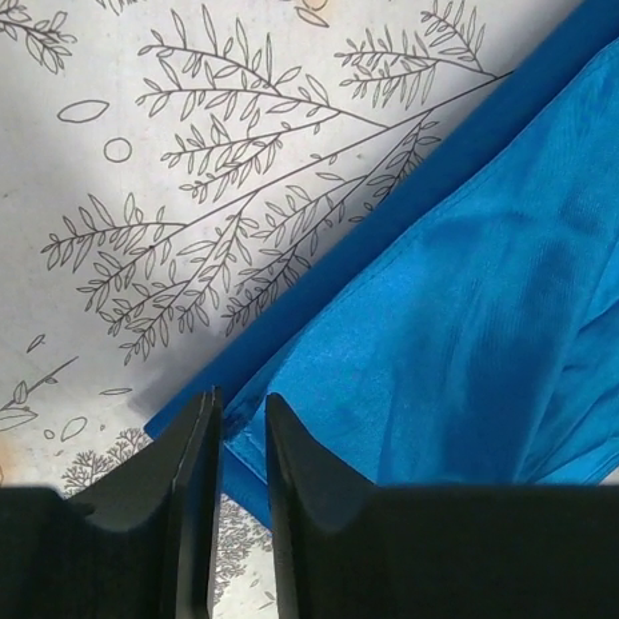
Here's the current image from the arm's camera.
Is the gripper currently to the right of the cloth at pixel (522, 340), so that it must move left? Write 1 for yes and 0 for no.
0

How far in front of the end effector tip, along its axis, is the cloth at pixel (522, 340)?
4.9 centimeters

